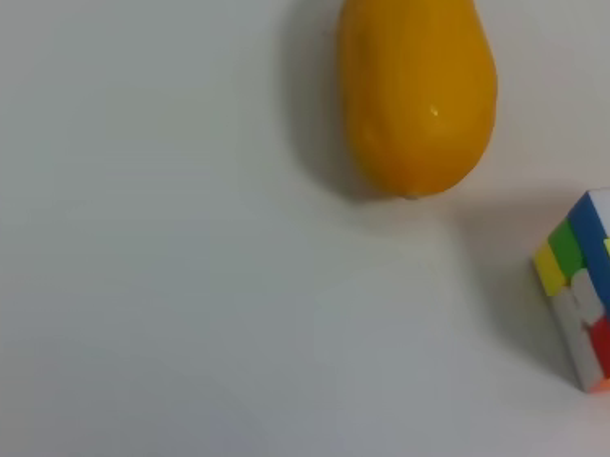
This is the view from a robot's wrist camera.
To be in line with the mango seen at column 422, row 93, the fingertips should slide 6.3cm to the right.
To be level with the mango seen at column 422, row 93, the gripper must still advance 18.4cm.
